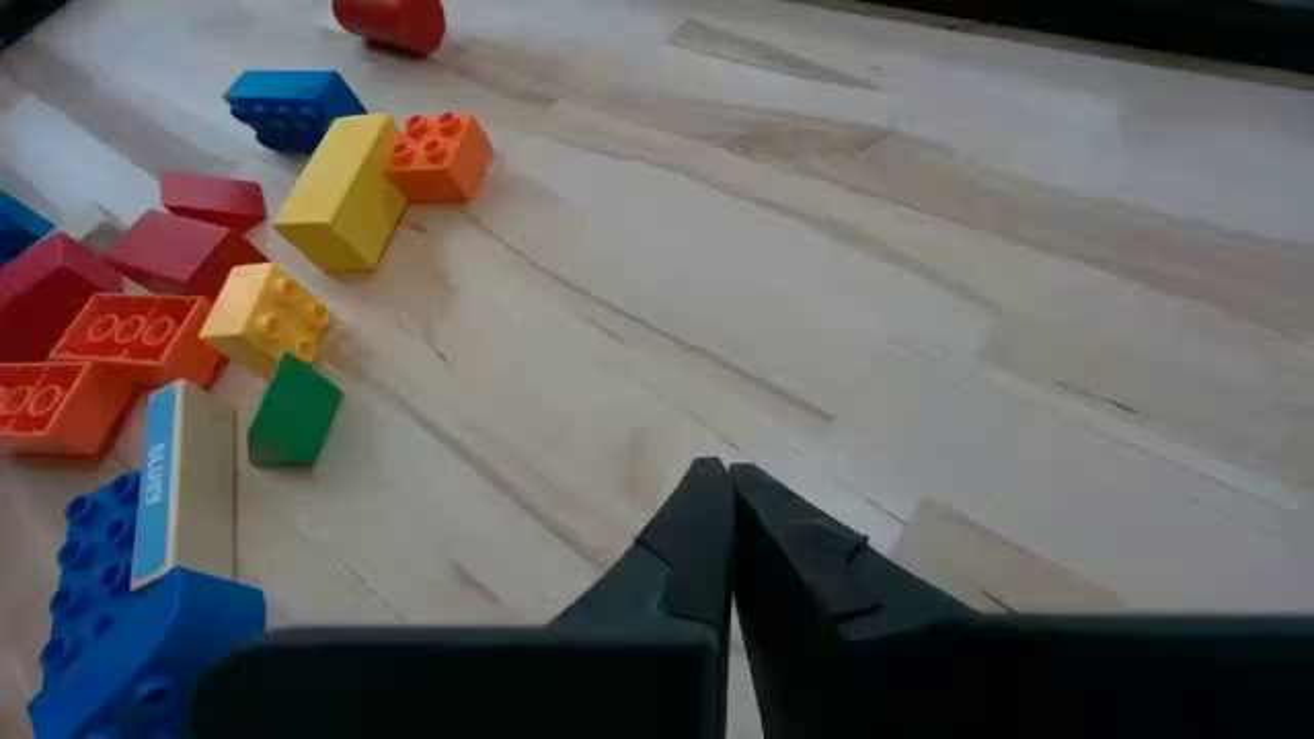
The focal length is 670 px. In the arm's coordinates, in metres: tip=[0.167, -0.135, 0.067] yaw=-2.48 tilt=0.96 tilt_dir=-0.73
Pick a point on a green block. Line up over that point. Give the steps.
Green block: pixel (298, 403)
Where the gripper would land: (786, 606)
Error right in the image ≈ -0.157 m
Error up in the image ≈ 0.072 m
Image right, in the arm's axes = (cos(yaw), sin(yaw)) = (cos(-2.48), sin(-2.48)) = (-0.789, -0.614)
Image up, in the arm's axes = (-sin(yaw), cos(yaw)) = (0.614, -0.789)
Move = error right × image right + error up × image up = -0.157 × (-0.789, -0.614) + 0.072 × (0.614, -0.789) = (0.168, 0.040) m
New position = tip + move = (0.167, -0.135) + (0.168, 0.040) = (0.335, -0.095) m
Length of the move = √(0.168² + 0.040²) = 0.173 m
Lined up already (within 0.02 m)? 0.173 ≥ 0.02, so no
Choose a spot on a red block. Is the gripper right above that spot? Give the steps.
Red block: pixel (220, 202)
Where the gripper would land: (786, 606)
Error right in the image ≈ -0.241 m
Error up in the image ≈ 0.193 m
Image right, in the arm's axes = (cos(yaw), sin(yaw)) = (cos(-2.48), sin(-2.48)) = (-0.789, -0.614)
Image up, in the arm's axes = (-sin(yaw), cos(yaw)) = (0.614, -0.789)
Move = error right × image right + error up × image up = -0.241 × (-0.789, -0.614) + 0.193 × (0.614, -0.789) = (0.309, -0.004) m
New position = tip + move = (0.167, -0.135) + (0.309, -0.004) = (0.476, -0.139) m
Length of the move = √(0.309² + (-0.004)²) = 0.309 m
Lined up (within 0.02 m)? 0.309 ≥ 0.02, so no
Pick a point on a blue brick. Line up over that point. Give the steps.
Blue brick: pixel (25, 226)
Where the gripper would land: (786, 606)
Error right in the image ≈ -0.358 m
Error up in the image ≈ 0.200 m
Image right, in the arm's axes = (cos(yaw), sin(yaw)) = (cos(-2.48), sin(-2.48)) = (-0.789, -0.614)
Image up, in the arm's axes = (-sin(yaw), cos(yaw)) = (0.614, -0.789)
Move = error right × image right + error up × image up = -0.358 × (-0.789, -0.614) + 0.200 × (0.614, -0.789) = (0.405, 0.062) m
New position = tip + move = (0.167, -0.135) + (0.405, 0.062) = (0.572, -0.073) m
Length of the move = √(0.405² + 0.062²) = 0.410 m
Lined up already (within 0.02 m)? 0.410 ≥ 0.02, so no
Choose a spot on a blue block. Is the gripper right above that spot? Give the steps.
Blue block: pixel (284, 103)
Where the gripper would land: (786, 606)
Error right in the image ≈ -0.203 m
Error up in the image ≈ 0.228 m
Image right, in the arm's axes = (cos(yaw), sin(yaw)) = (cos(-2.48), sin(-2.48)) = (-0.789, -0.614)
Image up, in the arm's axes = (-sin(yaw), cos(yaw)) = (0.614, -0.789)
Move = error right × image right + error up × image up = -0.203 × (-0.789, -0.614) + 0.228 × (0.614, -0.789) = (0.300, -0.055) m
New position = tip + move = (0.167, -0.135) + (0.300, -0.055) = (0.467, -0.190) m
Length of the move = √(0.300² + (-0.055)²) = 0.305 m
Lined up (within 0.02 m)? 0.305 ≥ 0.02, so no
